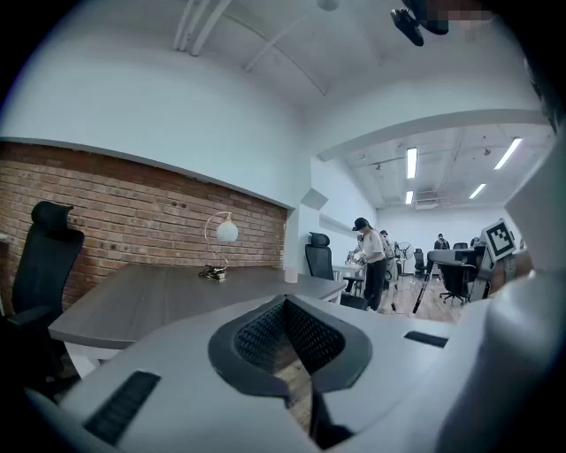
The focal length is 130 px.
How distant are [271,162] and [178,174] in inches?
34.82

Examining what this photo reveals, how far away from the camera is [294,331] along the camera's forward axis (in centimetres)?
8.9

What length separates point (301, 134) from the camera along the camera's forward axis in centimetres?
175.5

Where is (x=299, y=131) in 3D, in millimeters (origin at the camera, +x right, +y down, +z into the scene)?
(248, -1422, 1736)

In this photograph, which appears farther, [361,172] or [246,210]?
[361,172]

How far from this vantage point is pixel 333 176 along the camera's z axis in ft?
7.733

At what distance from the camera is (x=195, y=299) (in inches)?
15.76

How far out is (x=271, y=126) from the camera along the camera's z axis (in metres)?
1.344

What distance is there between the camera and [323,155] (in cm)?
157.3

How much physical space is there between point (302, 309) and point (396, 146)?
3643 millimetres

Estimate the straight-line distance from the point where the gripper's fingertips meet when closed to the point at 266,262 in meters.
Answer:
1.299

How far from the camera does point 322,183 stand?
5.169 feet

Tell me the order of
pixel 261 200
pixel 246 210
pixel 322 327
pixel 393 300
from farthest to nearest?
pixel 393 300 > pixel 261 200 > pixel 246 210 > pixel 322 327

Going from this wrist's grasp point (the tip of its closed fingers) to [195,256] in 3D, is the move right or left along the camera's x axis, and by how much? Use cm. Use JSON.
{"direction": "left", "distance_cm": 66.8}

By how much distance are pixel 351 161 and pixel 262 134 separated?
2.591 m

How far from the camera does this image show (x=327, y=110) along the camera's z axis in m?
1.513

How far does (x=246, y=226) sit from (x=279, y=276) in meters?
0.563

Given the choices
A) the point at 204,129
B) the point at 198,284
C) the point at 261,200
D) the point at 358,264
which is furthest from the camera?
the point at 358,264

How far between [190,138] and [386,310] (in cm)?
337.1

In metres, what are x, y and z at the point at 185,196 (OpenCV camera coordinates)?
(-0.740, -0.226, 0.871)

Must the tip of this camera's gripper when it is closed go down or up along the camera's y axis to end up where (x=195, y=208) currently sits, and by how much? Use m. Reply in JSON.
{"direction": "up", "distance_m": 0.195}

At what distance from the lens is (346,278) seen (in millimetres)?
1423

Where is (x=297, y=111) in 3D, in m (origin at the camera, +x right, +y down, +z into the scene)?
(0.244, -1.901, 1.782)

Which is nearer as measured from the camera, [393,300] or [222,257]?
[222,257]

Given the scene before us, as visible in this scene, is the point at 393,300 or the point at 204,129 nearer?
the point at 204,129

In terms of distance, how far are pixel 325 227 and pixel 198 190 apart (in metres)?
2.051

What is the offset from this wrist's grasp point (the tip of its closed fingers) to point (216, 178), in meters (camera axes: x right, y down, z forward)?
(-0.510, -0.419, 0.807)
